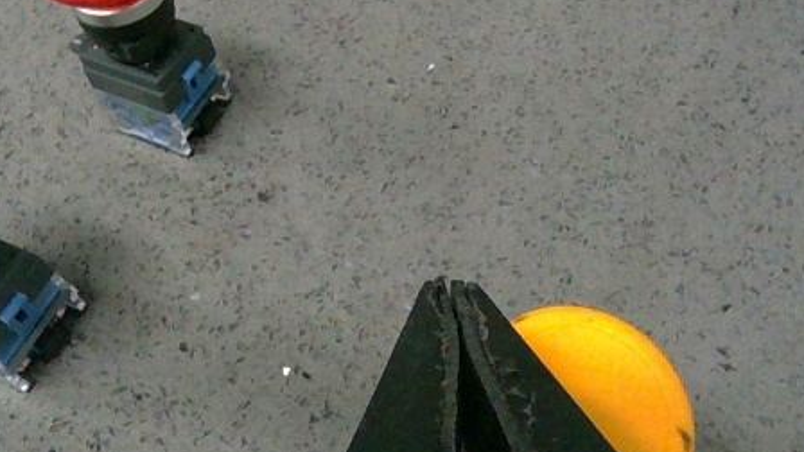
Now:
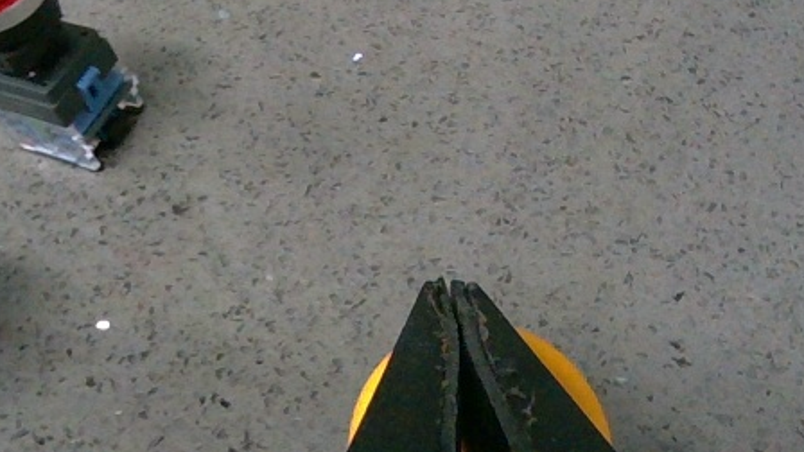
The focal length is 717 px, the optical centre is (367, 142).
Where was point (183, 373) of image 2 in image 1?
[269, 346]
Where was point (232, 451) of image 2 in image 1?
[313, 418]
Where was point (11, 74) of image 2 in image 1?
[127, 63]
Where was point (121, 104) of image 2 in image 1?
[213, 97]
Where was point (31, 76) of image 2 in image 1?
[145, 66]
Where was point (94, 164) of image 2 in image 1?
[186, 149]
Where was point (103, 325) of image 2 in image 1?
[194, 297]
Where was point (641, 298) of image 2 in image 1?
[691, 307]
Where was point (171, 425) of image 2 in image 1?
[257, 392]
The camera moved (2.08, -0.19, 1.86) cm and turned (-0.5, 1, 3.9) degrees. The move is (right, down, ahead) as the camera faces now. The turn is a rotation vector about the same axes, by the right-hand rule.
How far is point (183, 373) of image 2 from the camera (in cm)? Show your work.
Match in image 1: (269, 346)
Lens distortion: small
With the camera's turn undone = (269, 346) rotated by (0.5, -1, -3.9) degrees = (270, 346)
Shift in x = 270 − 183 = 87 px
Pixels from centre = 270 − 367 = -97 px
Depth = (focal length × move right − pixels from centre × move ahead) ÷ shift = (717 × 2.08 − (-97) × 1.86) ÷ 87 = (1491.36 − (-180.42)) ÷ 87 = 1671.78 ÷ 87 = 19.2 cm
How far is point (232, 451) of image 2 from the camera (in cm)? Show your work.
Match in image 1: (313, 418)
Lens distortion: small
With the camera's turn undone = (313, 418) rotated by (0.5, -1, -3.9) degrees = (319, 415)
Shift in x = 319 − 232 = 87 px
Pixels from centre = 319 − 367 = -48 px
Depth = (focal length × move right − pixels from centre × move ahead) ÷ shift = (717 × 2.08 − (-48) × 1.86) ÷ 87 = (1491.36 − (-89.28)) ÷ 87 = 1580.64 ÷ 87 = 18.2 cm
